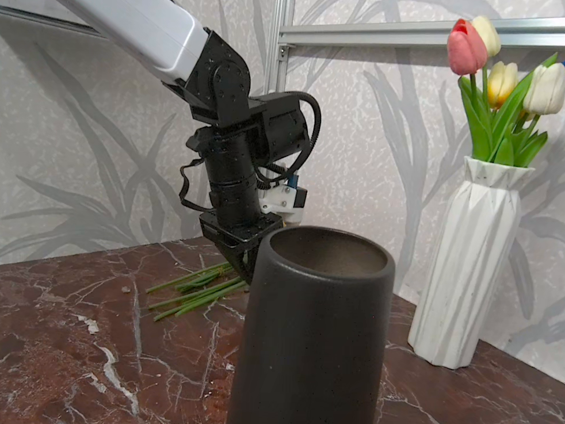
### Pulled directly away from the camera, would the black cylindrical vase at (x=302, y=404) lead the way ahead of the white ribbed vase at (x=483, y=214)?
no

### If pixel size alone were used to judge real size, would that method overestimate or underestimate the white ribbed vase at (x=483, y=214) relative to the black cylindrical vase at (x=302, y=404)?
underestimate

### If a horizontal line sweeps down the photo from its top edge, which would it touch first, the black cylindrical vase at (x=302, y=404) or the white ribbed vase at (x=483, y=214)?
the white ribbed vase

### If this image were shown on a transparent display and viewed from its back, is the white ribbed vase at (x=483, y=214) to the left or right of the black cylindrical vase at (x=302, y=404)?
left

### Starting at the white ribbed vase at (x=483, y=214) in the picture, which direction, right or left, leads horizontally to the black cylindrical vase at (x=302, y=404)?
left

